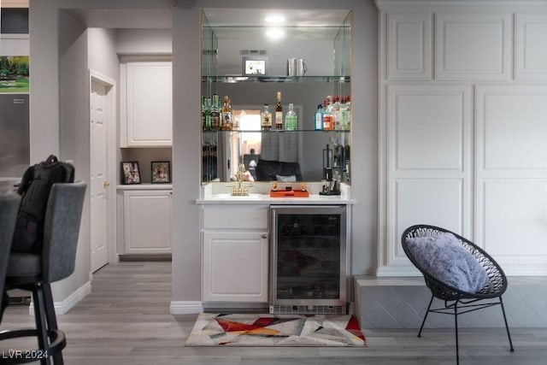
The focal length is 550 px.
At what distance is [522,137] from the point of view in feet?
13.4

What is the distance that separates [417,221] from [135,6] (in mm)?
2666

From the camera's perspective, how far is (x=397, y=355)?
3340mm

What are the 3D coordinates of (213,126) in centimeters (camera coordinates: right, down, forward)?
(-49, -46, 445)

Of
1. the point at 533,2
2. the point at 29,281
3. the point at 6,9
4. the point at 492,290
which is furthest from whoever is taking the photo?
the point at 6,9

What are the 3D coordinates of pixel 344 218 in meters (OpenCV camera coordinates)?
(0.53, 0.27, 4.11)

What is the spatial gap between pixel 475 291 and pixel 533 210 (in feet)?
3.69

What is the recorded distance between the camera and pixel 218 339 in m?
3.60

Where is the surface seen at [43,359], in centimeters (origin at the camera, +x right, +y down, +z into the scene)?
(-99, 76, 235)

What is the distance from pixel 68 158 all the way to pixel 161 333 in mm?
1611

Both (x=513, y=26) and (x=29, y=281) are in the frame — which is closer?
(x=29, y=281)

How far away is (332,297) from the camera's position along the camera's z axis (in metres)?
4.12

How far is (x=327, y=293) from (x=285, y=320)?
1.28 ft

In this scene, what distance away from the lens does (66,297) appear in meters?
4.30

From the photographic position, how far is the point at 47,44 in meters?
4.18

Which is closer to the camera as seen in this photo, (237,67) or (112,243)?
(237,67)

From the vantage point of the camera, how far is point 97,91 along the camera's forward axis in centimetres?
577

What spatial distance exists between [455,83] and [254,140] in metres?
1.66

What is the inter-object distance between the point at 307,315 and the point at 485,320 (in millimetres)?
1260

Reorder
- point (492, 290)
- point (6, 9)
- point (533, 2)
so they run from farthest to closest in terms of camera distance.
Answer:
point (6, 9) > point (533, 2) > point (492, 290)

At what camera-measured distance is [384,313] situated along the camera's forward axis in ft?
12.6

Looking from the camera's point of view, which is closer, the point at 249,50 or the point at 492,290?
the point at 492,290

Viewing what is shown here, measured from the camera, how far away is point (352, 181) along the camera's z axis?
4.20 meters
